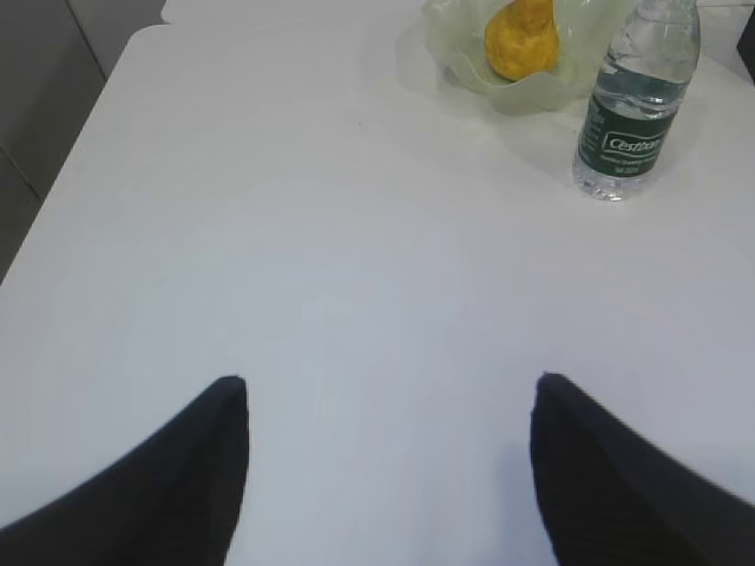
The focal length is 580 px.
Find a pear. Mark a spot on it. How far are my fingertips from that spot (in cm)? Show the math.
Where the fingertips would meet: at (389, 416), depth ≈ 12.0 cm
Pear: at (520, 34), depth ≈ 52.8 cm
Ahead = object depth - fingertip depth = 52.8 - 12.0 = 40.8 cm
Right of the fingertips ≈ 12.7 cm
Down from the fingertips ≈ -23.9 cm
Total distance = √(ahead² + right² + down²) = √(40.8² + 12.7² + (-23.9)²) = 49.0 cm
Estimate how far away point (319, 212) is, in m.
0.474
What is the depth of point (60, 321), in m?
0.417
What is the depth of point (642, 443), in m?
0.091
